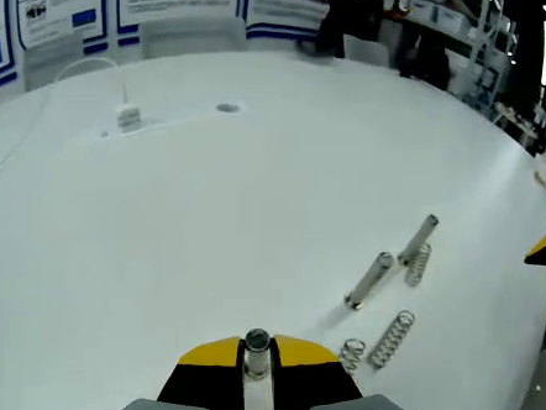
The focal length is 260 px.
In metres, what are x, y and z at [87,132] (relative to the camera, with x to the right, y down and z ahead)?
(-0.294, -0.121, 0.332)

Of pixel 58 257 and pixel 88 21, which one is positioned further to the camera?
pixel 88 21

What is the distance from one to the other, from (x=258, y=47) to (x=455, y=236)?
232.9 cm

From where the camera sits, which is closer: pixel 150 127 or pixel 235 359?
pixel 235 359

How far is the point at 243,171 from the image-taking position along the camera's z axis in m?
0.30

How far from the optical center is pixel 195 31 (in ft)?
2.65

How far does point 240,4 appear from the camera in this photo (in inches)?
66.15

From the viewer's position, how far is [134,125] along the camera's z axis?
0.33 m

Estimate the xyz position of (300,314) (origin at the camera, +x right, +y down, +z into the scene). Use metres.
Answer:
(0.022, 0.080, 0.181)

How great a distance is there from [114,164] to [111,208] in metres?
0.08

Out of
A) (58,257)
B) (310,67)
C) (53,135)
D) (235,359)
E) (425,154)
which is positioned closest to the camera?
(235,359)

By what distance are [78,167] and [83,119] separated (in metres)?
0.18

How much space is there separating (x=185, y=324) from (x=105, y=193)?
17.4 centimetres

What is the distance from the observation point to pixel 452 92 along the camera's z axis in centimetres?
177.1

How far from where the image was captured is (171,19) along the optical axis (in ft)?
2.38

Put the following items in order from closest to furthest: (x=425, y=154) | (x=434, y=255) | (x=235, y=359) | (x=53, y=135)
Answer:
1. (x=235, y=359)
2. (x=434, y=255)
3. (x=53, y=135)
4. (x=425, y=154)

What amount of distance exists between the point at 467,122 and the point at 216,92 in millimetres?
971

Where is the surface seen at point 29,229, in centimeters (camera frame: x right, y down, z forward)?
(-25.4, 2.2, 18.5)

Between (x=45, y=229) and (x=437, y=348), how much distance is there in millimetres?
386

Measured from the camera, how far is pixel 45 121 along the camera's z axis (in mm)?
361

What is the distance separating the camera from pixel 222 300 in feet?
0.59

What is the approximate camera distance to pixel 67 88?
521mm
